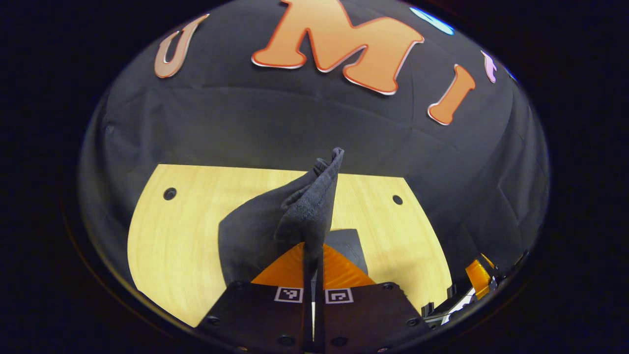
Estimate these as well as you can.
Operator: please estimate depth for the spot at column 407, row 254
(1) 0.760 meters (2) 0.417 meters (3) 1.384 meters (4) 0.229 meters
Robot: 2
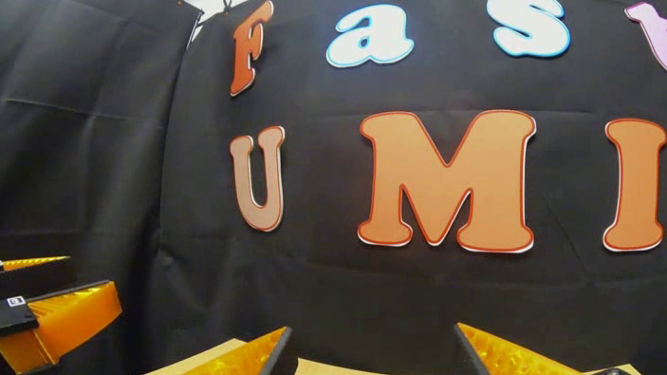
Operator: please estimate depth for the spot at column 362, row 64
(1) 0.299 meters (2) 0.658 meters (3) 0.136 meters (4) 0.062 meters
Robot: 2
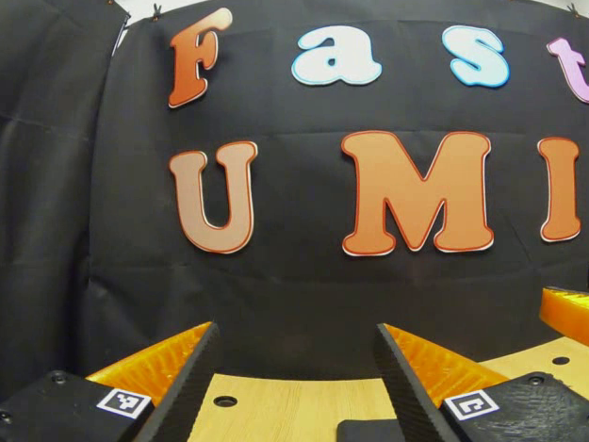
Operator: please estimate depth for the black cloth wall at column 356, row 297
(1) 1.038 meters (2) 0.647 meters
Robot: 2
